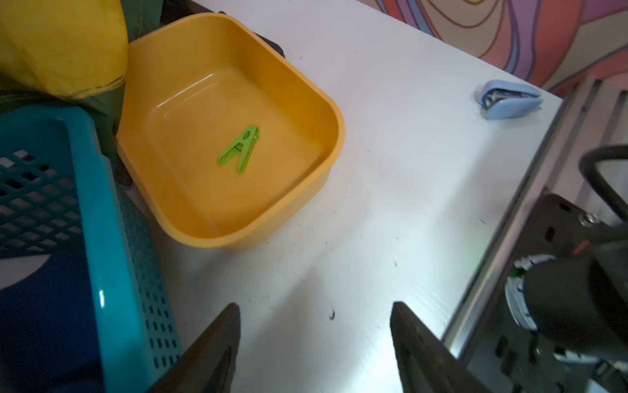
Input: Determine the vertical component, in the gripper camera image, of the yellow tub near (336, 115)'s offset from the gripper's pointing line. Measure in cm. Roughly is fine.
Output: up 6cm
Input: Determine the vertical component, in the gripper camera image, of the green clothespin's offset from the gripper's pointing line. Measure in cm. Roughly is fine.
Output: up 2cm
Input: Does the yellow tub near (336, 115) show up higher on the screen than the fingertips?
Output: yes
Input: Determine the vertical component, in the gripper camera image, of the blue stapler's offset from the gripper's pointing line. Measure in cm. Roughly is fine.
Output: up 7cm
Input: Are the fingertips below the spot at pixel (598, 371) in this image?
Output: no
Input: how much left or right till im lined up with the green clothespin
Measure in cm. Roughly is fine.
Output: left 8cm
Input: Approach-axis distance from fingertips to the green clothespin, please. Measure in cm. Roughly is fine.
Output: 18cm
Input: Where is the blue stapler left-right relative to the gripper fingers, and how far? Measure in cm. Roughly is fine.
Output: right 22cm
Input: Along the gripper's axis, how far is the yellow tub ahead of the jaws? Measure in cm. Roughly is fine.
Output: 13cm
